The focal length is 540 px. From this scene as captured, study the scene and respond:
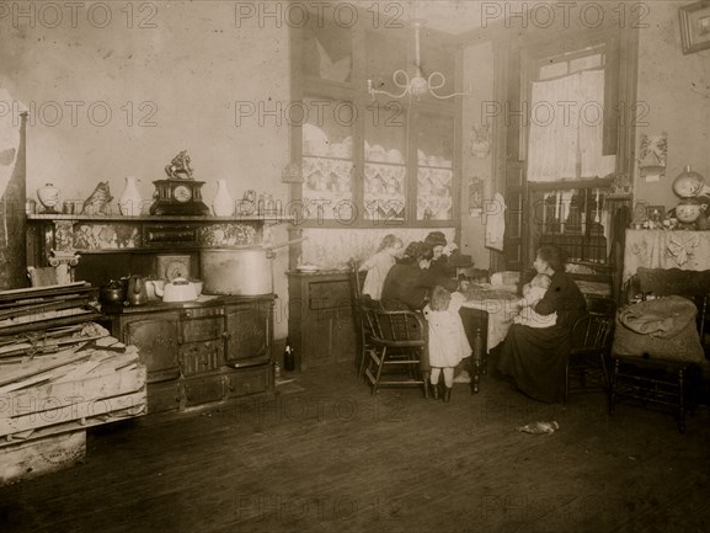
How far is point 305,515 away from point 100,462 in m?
1.47

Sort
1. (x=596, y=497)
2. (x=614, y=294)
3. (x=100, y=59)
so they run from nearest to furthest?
(x=596, y=497)
(x=100, y=59)
(x=614, y=294)

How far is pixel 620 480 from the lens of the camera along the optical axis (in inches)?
125

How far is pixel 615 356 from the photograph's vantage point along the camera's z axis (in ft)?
13.8

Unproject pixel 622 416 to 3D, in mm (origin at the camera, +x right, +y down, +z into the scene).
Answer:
(2075, 1167, 4216)

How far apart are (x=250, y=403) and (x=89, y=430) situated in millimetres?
1214

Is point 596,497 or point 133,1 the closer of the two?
point 596,497

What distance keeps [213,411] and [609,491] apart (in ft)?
9.38

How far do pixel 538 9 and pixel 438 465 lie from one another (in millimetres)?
5370

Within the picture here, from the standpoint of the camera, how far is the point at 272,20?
5575 millimetres

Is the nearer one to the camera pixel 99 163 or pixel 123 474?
pixel 123 474

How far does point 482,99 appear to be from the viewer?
6.95 m

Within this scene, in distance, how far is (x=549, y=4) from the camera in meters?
6.18

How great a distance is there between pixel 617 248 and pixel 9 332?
16.5ft

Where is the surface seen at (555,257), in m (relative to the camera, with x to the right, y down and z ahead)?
(1.72, -0.07, 4.65)

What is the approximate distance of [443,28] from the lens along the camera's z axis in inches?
273

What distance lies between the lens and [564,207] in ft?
20.4

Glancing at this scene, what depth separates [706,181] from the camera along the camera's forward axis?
199 inches

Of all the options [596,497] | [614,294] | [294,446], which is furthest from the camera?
[614,294]

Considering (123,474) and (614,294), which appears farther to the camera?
(614,294)

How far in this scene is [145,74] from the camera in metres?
4.80

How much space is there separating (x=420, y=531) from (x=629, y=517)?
1103 millimetres

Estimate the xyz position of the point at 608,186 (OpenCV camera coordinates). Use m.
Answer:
(2.69, -0.85, 5.75)
